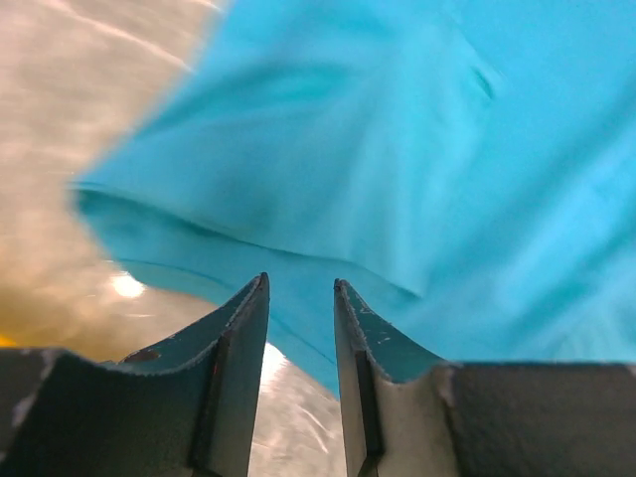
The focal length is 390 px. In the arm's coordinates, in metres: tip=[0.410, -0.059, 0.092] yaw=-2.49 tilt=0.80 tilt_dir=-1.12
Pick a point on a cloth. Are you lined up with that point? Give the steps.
Cloth: pixel (431, 153)
Spot straight below the gripper: (280, 258)
Gap right in the image: about 0.092 m
Gap up in the image: about 0.063 m
Image right, in the arm's axes = (cos(yaw), sin(yaw)) = (cos(-2.49), sin(-2.49)) = (-0.795, -0.606)
Image up, in the arm's axes = (-sin(yaw), cos(yaw)) = (0.606, -0.795)
Move = gap right * image right + gap up * image up = 0.092 * (-0.795, -0.606) + 0.063 * (0.606, -0.795) = (-0.035, -0.106) m
New position = tip + move = (0.410, -0.059) + (-0.035, -0.106) = (0.375, -0.165) m
Length of the move = sqrt((-0.035)^2 + (-0.106)^2) = 0.112 m
Lined up (within 0.02 m)? 0.112 >= 0.02, so no
